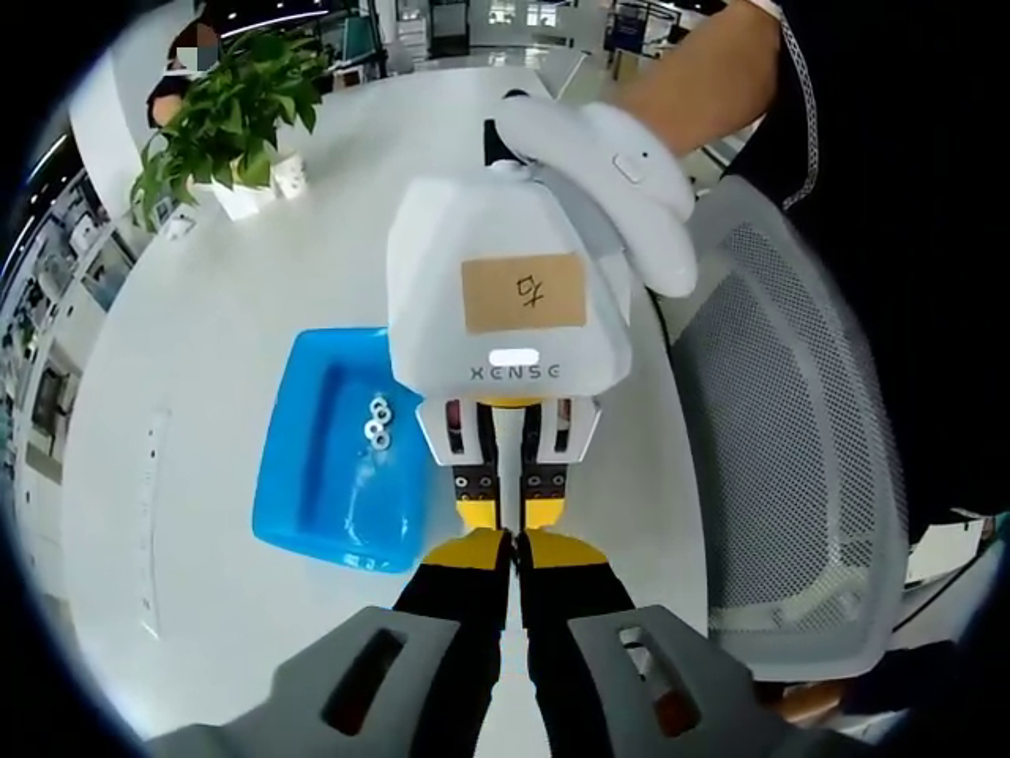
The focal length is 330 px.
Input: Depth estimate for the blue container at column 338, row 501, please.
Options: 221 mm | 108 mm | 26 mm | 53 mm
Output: 221 mm
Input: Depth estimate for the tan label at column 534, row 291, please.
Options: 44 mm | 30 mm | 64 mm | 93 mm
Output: 64 mm
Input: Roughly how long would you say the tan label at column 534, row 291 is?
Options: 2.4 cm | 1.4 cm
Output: 2.4 cm
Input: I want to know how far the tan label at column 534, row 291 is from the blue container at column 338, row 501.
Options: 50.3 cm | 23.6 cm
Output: 23.6 cm
